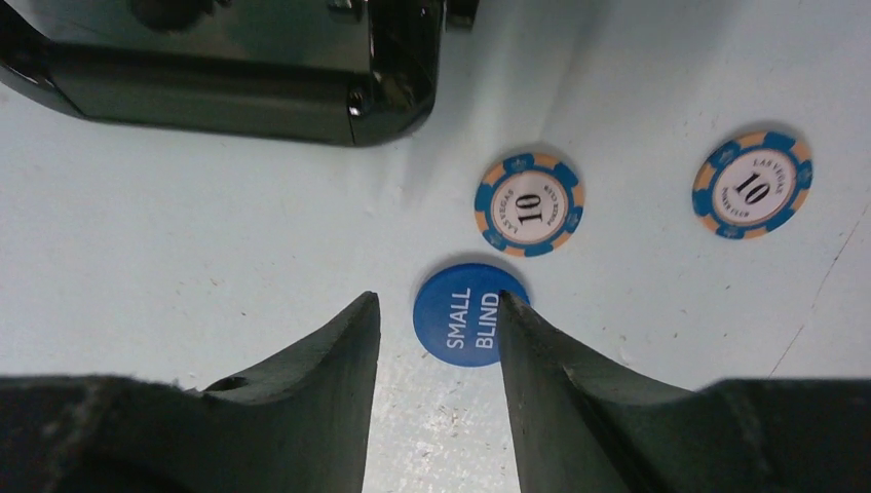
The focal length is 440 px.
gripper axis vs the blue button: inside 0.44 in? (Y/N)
N.
